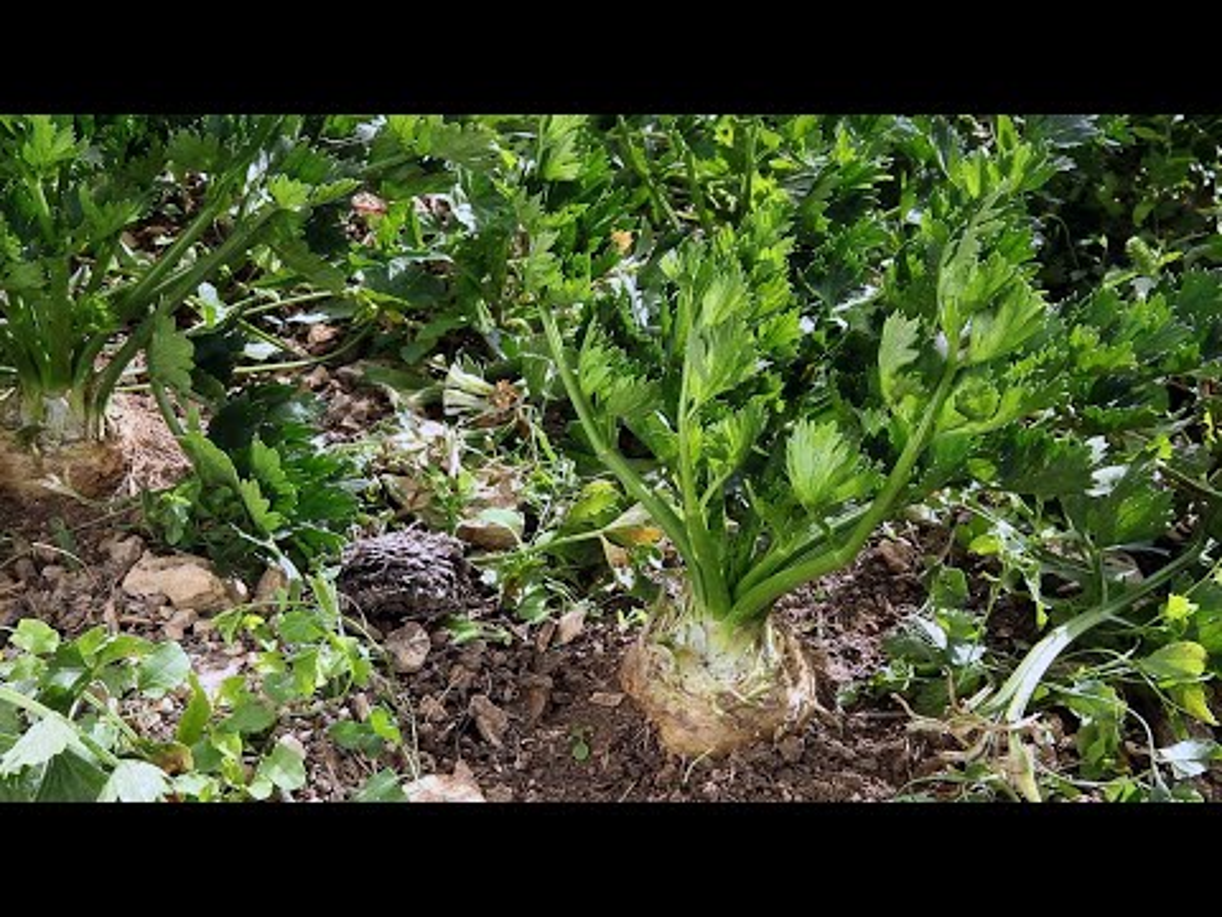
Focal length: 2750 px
[request] Quick one: depth of the small stone located at (179, 582)?
Options: 2.85 metres | 7.76 metres | 1.73 metres | 4.70 metres
[reply] 1.73 metres
[request] depth from camera for the thick stalk base located at (721, 689)
Options: 3.12 metres | 0.44 metres | 0.85 metres | 1.63 metres
[reply] 1.63 metres
[request] 3 metres — is the celery plant located at (793, 434) closer than that to the camera?
Options: Yes | No
[reply] Yes
[request] How far would I have to move to get from the small stone located at (179, 582) to the thick stalk base located at (721, 689) in a straight line?
Options: 0.54 metres | 0.35 metres
[reply] 0.35 metres
[request] What is the depth value of the spot at pixel (416, 640)?
Options: 3.22 metres | 1.71 metres | 11.40 metres | 6.06 metres
[reply] 1.71 metres
